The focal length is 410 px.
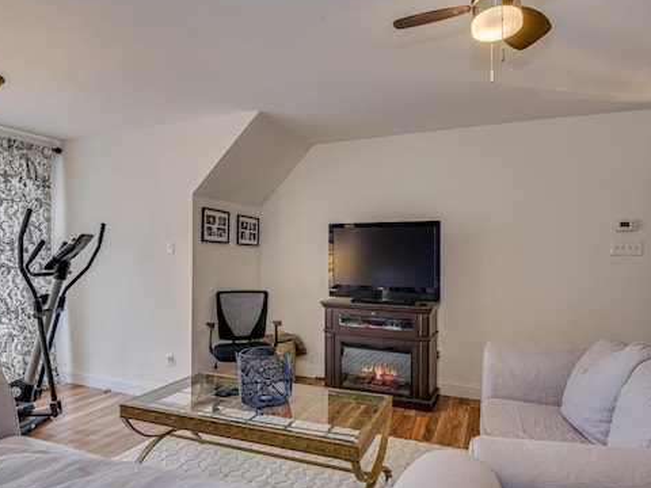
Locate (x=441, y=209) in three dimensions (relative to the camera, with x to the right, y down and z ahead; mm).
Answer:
(1062, -315, 3759)

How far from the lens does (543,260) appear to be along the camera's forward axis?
3.44m

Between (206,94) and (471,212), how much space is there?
2.39 meters

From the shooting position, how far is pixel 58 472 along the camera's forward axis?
0.67m

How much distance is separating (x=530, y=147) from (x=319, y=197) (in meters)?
1.98

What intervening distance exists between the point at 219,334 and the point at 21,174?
232 cm

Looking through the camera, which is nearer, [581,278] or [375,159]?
[581,278]

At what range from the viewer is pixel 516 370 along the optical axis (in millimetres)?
2317

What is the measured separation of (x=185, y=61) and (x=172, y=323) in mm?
2168

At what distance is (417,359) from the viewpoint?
3.34m

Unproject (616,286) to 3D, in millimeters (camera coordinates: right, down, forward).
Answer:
(2319, 342, 3252)

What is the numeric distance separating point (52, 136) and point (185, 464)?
3327 mm

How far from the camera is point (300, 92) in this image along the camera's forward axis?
2.91 meters

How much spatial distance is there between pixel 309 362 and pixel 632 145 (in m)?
3.42

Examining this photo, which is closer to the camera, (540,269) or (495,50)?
(495,50)

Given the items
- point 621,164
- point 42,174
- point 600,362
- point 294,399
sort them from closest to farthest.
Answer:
point 600,362
point 294,399
point 621,164
point 42,174

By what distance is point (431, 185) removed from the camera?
12.5 feet

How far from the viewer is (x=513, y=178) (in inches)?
139

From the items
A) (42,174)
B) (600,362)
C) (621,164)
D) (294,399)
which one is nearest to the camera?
(600,362)

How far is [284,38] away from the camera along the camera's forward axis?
217 centimetres

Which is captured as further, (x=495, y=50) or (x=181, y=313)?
(x=181, y=313)

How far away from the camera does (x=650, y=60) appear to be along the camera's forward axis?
2.36m

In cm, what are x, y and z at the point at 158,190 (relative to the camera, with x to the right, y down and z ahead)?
(-149, -48, 368)
